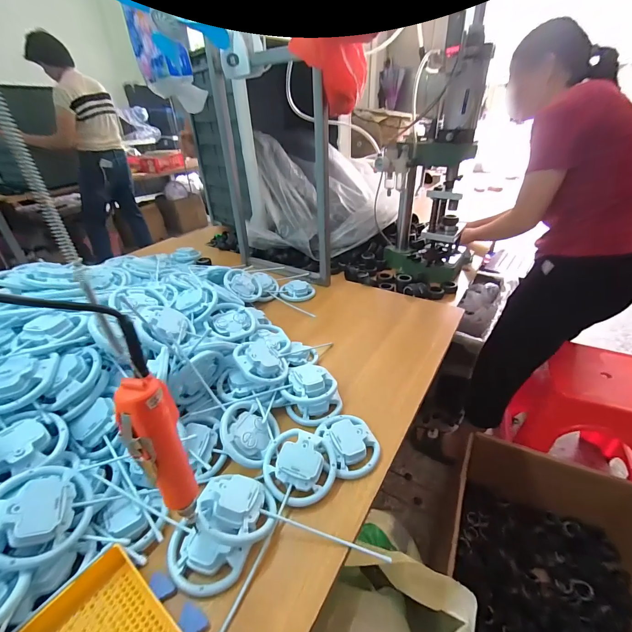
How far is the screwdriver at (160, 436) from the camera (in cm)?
31.2
